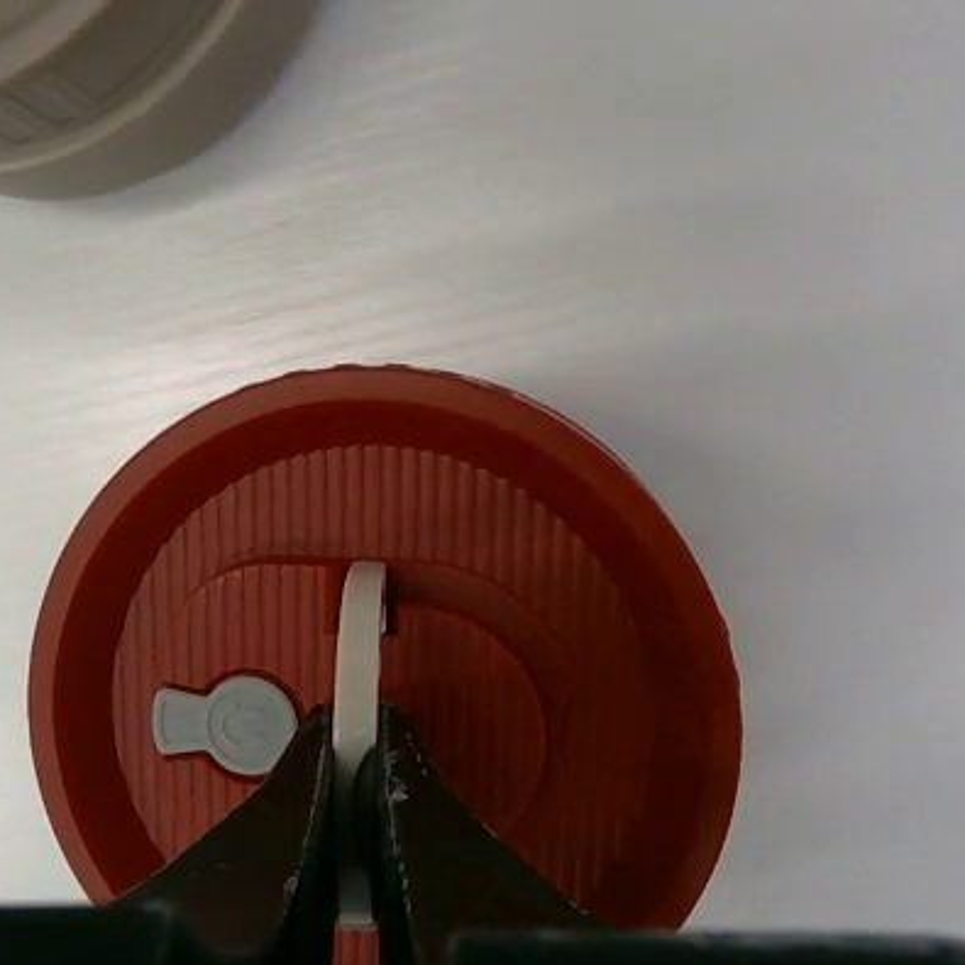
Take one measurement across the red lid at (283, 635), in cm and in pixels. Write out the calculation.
True size ≈ 10.6 cm
Edge pixels: (40, 623), (731, 658)
Size in the image = √((731 - 40)² + (658 - 623)²) = 692 px
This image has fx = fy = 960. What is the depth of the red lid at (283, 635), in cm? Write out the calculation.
Distance from the camera = focal length × true size / size in the image = 960 × 10.6 / 692 = 14.7 cm
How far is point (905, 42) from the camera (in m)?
0.175
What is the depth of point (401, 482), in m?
0.145
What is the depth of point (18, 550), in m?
0.222
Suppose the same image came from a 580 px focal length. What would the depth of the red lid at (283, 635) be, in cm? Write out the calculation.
Distance from the camera = focal length × true size / size in the image = 580 × 10.6 / 692 = 8.9 cm
